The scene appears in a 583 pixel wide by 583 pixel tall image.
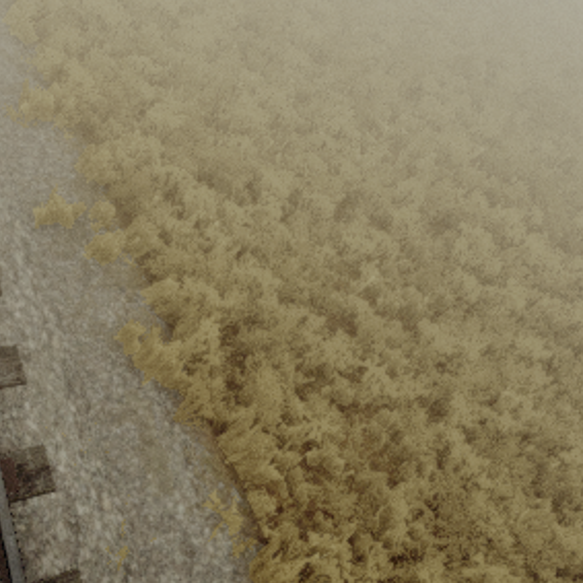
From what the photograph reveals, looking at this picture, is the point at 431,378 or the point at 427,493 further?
the point at 431,378

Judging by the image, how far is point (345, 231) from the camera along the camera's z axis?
993 centimetres

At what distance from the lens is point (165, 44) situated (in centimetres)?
1184

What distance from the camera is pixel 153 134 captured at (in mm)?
9702

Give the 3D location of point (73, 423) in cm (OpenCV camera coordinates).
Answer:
(-198, 116, 585)

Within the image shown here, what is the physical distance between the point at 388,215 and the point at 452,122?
4.41 meters

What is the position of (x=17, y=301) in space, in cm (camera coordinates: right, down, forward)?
(-274, 10, 627)

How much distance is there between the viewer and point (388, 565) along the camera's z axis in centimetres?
684

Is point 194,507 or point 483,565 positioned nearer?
point 194,507

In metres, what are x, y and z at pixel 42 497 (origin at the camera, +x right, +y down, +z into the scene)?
(-2.04, 1.64, 5.31)

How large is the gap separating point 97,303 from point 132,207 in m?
2.11

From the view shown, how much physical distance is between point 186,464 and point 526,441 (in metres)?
4.63

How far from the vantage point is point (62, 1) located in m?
10.8

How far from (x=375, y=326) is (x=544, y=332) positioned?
350 centimetres

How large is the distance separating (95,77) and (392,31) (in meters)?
9.26

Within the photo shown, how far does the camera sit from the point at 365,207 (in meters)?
10.9

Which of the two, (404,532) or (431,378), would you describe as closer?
(404,532)

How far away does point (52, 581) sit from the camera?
4951 millimetres

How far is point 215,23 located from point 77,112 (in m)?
4.85

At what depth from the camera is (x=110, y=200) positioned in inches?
328

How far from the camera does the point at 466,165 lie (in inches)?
501

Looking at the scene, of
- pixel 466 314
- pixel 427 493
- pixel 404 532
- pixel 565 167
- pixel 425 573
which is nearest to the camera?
pixel 425 573

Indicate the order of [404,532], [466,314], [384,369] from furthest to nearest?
[466,314] → [384,369] → [404,532]
